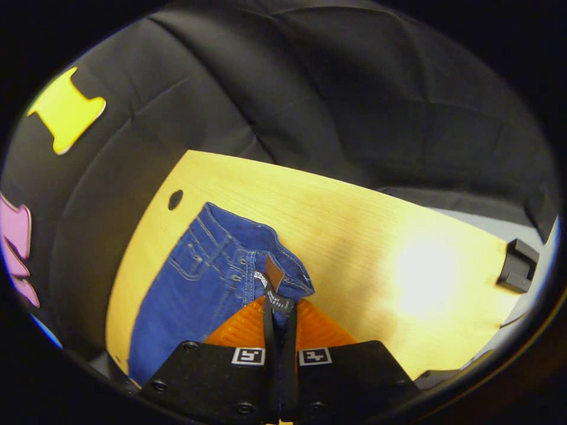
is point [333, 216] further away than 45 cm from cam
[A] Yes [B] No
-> B
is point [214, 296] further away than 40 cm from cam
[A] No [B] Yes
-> A
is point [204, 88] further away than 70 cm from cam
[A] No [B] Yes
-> A
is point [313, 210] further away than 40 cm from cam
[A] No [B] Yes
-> A
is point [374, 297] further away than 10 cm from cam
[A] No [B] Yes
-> B
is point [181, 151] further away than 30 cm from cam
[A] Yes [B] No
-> A
